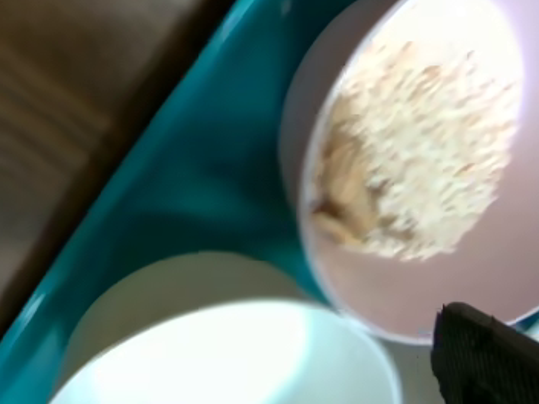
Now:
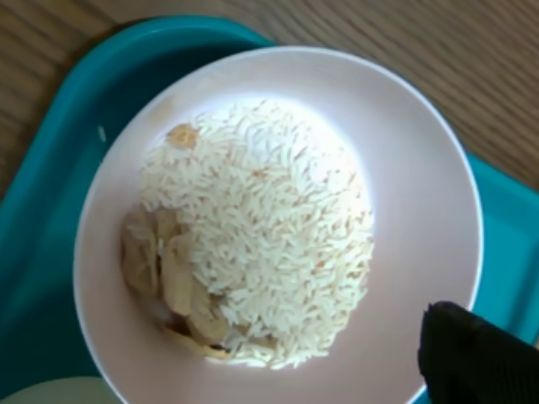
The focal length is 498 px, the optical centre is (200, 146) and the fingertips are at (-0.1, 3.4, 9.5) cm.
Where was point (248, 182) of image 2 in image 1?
[420, 77]
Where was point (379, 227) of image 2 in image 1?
[521, 139]
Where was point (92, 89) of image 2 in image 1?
out of view
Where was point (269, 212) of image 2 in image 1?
[434, 111]
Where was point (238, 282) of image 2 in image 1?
[397, 177]
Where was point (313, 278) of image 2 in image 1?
[456, 180]
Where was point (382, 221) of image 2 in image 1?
[526, 133]
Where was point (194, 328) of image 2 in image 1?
[352, 216]
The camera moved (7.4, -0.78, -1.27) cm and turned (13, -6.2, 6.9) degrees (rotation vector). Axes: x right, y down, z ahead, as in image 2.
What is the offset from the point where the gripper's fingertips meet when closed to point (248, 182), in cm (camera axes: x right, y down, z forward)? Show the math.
Match in image 1: (420, 77)
Lens distortion: small
Corrected for the turn = (420, 77) rotated by (-13, 6.2, -6.9) degrees = (481, 159)
Shift in x = 481 - 248 = 233 px
Pixels from centre = 481 - 200 = 281 px
Depth = (focal length * move right - pixels from centre * move ahead) / shift = (498 * 7.4 - 281 * (-1.27)) / 233 = (3685.2 - (-356.87)) / 233 = 4042.07 / 233 = 17.3 cm
Right of the camera = (x - centre x) * depth / focal length = (248 - 200) * 17.3 / 498 = 1.7 cm
Down from the camera = (y - centre y) * depth / focal length = (182 - 146) * 17.3 / 498 = 1.3 cm
Offset = (right, down, depth) - fingertips = (1.7, 1.3, 17.3) - (-0.1, 3.4, 9.5) = (1.8, -2.1, 7.8) cm
Would the fingertips close on that exact spot? no
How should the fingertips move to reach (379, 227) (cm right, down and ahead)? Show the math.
Match in image 1: (521, 139)
Lens distortion: small
Corrected for the turn = (521, 139) rotated by (-13, 6.2, -6.9) degrees = (612, 211)
Shift in x = 612 - 379 = 233 px
Pixels from centre = 612 - 200 = 412 px
Depth = (focal length * move right - pixels from centre * move ahead) / shift = (498 * 7.4 - 412 * (-1.27)) / 233 = (3685.2 - (-523.24)) / 233 = 4208.44 / 233 = 18.1 cm
Right of the camera = (x - centre x) * depth / focal length = (379 - 200) * 18.1 / 498 = 6.5 cm
Down from the camera = (y - centre y) * depth / focal length = (227 - 146) * 18.1 / 498 = 2.9 cm
Offset = (right, down, depth) - fingertips = (6.5, 2.9, 18.1) - (-0.1, 3.4, 9.5) = (6.6, -0.5, 8.6) cm
Would the fingertips close on that exact spot? no
